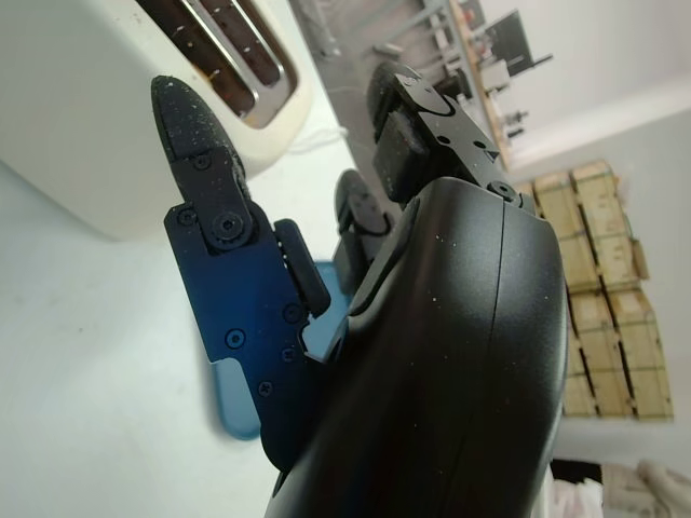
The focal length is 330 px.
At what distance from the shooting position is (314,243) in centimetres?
46.6

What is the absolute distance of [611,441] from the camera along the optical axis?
255.3 cm

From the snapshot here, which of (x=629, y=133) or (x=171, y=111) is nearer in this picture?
(x=171, y=111)

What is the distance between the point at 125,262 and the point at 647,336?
10.624 feet

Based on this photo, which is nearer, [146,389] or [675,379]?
[146,389]

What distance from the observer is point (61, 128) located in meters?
0.171

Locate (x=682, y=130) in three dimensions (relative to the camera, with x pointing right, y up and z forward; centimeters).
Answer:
(248.4, 89.6, 224.1)

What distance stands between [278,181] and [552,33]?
10.516 feet

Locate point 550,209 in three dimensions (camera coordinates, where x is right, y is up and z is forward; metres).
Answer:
(1.649, 0.347, 2.504)

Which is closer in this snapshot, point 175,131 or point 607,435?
point 175,131

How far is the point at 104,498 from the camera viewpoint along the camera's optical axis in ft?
0.686

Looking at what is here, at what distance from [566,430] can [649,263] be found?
1.496m

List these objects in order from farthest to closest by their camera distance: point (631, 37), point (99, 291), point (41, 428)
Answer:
point (631, 37)
point (99, 291)
point (41, 428)

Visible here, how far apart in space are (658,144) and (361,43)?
92.25 inches

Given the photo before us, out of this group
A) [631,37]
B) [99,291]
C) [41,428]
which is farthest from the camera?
[631,37]

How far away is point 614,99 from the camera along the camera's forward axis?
8.054ft

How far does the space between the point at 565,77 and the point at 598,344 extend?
2116 mm

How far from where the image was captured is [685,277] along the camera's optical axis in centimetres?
232.8

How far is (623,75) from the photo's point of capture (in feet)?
7.876

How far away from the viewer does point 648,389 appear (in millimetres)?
2355

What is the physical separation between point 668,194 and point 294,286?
3348 millimetres

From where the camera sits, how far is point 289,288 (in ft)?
0.233

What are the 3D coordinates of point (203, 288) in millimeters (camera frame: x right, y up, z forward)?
(-29, -7, 70)
